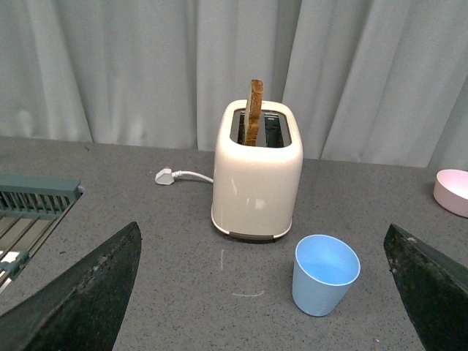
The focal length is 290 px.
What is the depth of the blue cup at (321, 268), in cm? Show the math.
Physical size ≈ 10.0 cm
Opposite edges: (296, 303), (341, 241)
Size in the image = √((341 − 296)² + (303 − 241)²) = 77 px
Depth = focal length × physical size / size in the image = 290 × 10.0 / 77 = 37.7 cm
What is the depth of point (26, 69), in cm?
64.4
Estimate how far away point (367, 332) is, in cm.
36.1
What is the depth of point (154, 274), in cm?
41.2
